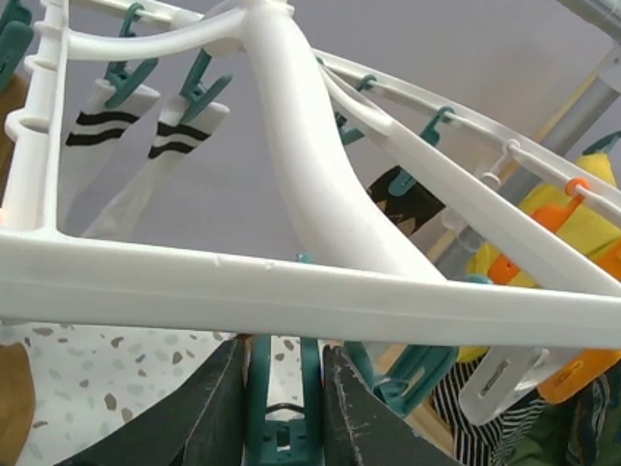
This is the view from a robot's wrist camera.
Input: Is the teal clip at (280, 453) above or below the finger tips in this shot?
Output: The teal clip at (280, 453) appears below the finger tips in the shot.
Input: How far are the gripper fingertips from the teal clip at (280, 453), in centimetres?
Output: 2.6 cm, roughly.
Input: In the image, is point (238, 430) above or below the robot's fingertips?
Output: In the image, point (238, 430) is below the robot's fingertips.
